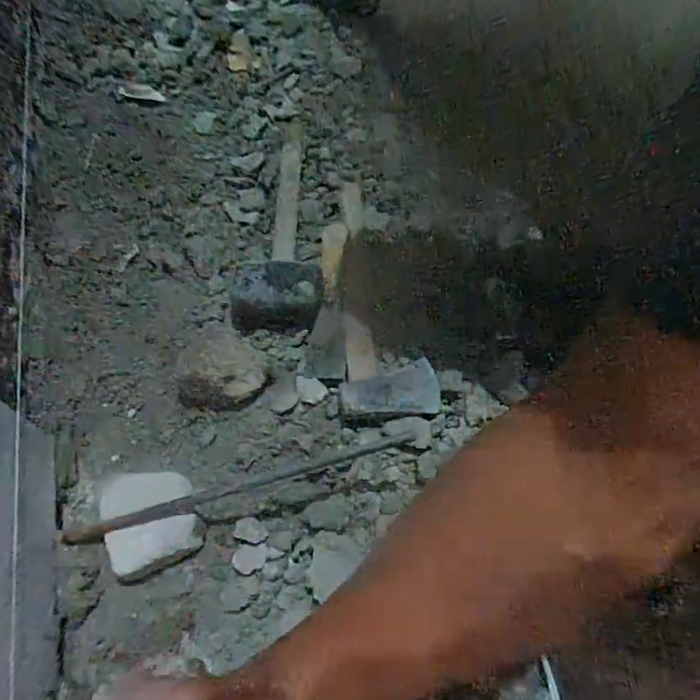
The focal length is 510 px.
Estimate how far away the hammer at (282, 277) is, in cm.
61.6
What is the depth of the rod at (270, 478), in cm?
46.9
